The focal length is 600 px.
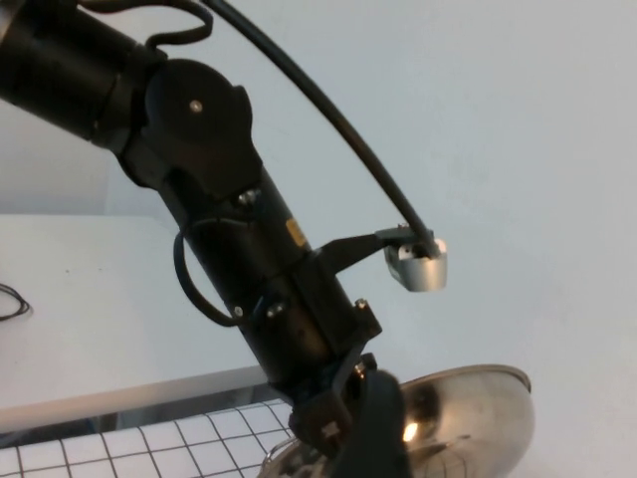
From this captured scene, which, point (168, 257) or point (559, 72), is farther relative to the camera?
point (168, 257)

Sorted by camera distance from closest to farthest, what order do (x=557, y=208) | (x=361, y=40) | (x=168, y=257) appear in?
(x=557, y=208)
(x=361, y=40)
(x=168, y=257)

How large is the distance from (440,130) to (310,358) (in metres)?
0.410

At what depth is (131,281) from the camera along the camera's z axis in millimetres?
986

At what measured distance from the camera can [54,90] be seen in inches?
11.14

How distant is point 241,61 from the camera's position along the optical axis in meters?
0.913

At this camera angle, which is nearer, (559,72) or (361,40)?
(559,72)

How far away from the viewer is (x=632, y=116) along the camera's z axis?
1.615 feet

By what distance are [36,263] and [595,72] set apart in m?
0.851

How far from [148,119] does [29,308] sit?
0.649 meters

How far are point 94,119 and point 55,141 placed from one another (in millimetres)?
1002

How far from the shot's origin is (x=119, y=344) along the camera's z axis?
80.6cm

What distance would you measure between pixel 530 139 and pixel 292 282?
355mm

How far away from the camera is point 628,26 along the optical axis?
49.3 centimetres

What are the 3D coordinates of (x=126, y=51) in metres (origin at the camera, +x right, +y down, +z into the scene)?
(-0.092, -0.097, 0.295)

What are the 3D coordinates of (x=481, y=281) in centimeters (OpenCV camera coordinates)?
(16.3, 2.9, 59.9)

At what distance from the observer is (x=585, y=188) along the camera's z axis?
0.523 meters

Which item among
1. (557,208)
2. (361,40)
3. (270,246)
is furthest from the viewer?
(361,40)

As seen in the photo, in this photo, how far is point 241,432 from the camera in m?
0.672

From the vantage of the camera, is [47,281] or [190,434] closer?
[190,434]

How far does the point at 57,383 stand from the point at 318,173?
1.321 feet

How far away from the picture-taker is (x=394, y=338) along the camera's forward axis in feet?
2.254

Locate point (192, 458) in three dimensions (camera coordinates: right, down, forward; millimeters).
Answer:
(-126, 210, 619)
